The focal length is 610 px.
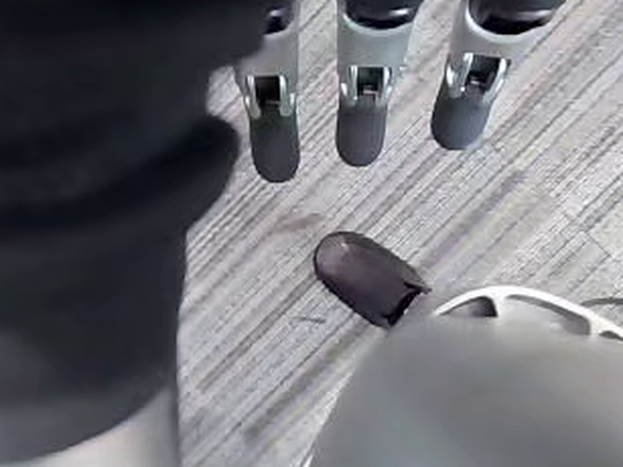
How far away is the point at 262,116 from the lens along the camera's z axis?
157 millimetres

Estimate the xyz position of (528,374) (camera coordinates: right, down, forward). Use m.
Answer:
(0.065, 0.042, 0.182)

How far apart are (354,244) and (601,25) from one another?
0.334m

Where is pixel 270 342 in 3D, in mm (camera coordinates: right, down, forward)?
(-44, 115, 656)

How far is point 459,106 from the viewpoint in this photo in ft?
0.529

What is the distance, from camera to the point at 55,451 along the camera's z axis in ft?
0.218

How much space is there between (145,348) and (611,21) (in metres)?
0.652

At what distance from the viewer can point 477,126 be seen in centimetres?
17.3

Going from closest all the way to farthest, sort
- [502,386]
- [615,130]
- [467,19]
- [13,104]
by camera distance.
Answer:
[13,104], [467,19], [502,386], [615,130]

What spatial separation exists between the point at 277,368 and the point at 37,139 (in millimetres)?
621

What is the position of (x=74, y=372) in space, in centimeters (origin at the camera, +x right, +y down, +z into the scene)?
(-2.4, 1.4, 6.4)

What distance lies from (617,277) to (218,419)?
0.439 meters

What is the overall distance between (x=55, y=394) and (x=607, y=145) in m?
0.629

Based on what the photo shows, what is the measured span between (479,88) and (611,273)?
51.8 cm

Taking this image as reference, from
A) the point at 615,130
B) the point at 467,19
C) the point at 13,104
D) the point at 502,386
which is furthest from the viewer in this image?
the point at 615,130

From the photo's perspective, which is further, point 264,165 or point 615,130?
point 615,130

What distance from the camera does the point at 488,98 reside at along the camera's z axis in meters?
0.159

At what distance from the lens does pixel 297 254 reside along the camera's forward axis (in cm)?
65.1

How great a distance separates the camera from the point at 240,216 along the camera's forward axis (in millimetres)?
662

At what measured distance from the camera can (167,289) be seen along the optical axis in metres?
0.071

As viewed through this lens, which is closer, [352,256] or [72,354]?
[72,354]

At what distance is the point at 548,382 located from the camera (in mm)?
176

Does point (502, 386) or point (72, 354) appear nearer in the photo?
point (72, 354)
